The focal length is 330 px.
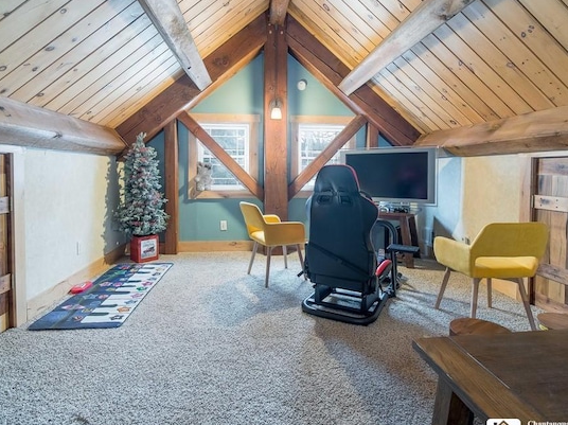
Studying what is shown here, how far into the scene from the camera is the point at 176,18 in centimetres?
235

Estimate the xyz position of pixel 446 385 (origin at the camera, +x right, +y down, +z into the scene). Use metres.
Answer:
(0.57, 0.60, 1.19)

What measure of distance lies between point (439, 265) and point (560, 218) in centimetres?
163

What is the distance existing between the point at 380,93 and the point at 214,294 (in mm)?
3116

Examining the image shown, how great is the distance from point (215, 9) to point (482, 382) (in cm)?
347

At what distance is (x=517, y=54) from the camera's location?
2260 millimetres

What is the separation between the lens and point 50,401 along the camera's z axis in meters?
1.67

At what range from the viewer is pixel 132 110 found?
13.1 feet

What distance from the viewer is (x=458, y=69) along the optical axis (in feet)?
9.12

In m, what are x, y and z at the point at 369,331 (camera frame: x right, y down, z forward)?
(0.61, 0.84, 2.42)

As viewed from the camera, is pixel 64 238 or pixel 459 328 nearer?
pixel 459 328

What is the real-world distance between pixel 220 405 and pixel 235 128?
12.6 ft

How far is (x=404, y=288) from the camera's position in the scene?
3.33m

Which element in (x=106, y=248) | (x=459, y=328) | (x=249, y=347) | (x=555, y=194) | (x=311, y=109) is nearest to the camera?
(x=459, y=328)

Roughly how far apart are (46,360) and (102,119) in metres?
2.49

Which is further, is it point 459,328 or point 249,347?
point 249,347

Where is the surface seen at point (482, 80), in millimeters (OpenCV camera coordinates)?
(1629, -1090, 2703)

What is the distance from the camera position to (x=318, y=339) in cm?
230

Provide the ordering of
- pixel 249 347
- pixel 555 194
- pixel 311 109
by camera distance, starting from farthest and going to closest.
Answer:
pixel 311 109 > pixel 555 194 > pixel 249 347

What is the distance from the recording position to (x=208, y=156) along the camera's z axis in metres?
4.80

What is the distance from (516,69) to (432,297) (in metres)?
1.97

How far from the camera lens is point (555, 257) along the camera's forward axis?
9.09 feet
